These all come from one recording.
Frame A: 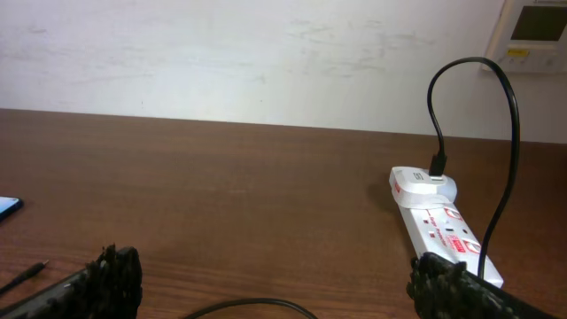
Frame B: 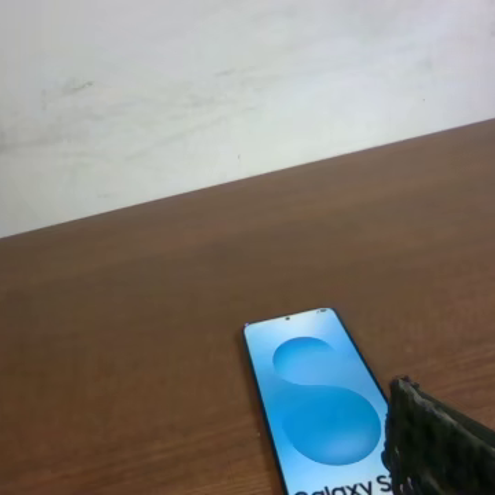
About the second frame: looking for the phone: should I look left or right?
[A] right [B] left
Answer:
A
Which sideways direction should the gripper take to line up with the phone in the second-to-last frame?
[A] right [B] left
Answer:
B
